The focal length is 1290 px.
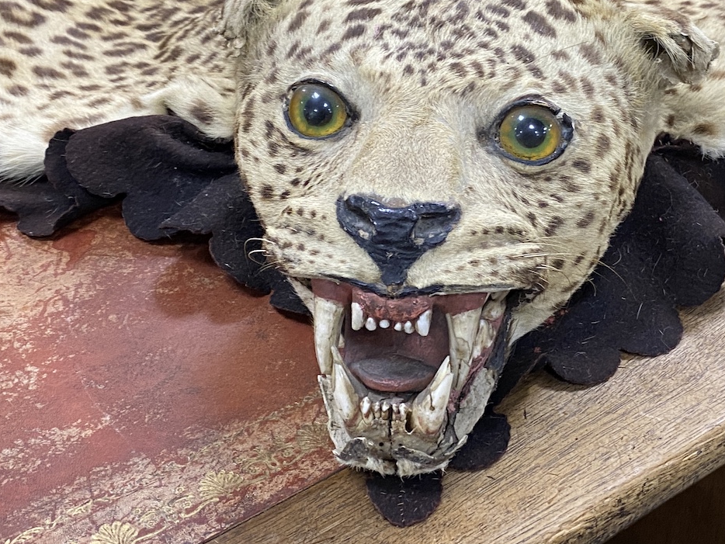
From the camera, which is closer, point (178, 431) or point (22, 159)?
point (178, 431)

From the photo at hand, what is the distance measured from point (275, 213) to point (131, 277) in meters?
0.15

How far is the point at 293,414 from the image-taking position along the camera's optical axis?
687 millimetres

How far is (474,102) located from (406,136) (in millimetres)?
40

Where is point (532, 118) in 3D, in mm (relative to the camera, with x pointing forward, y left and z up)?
(641, -86, 77)

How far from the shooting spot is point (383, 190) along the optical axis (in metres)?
0.61

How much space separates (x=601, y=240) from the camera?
678 mm

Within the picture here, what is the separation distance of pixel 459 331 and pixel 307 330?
0.47 feet

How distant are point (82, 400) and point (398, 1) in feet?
0.88

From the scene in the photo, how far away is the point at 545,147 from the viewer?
25.4 inches

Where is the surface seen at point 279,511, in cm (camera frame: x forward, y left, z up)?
(63, 4, -12)

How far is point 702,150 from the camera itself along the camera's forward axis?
2.62 feet

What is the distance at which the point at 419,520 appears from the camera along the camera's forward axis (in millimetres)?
623

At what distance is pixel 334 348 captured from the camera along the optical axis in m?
0.64

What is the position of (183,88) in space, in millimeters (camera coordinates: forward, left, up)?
(828, 113, 117)

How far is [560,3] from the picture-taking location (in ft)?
2.22

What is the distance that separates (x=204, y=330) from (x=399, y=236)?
0.18 meters

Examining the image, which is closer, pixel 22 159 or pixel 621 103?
pixel 621 103

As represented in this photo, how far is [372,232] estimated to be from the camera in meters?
0.61

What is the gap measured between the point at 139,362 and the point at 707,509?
626 millimetres

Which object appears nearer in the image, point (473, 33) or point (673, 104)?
point (473, 33)
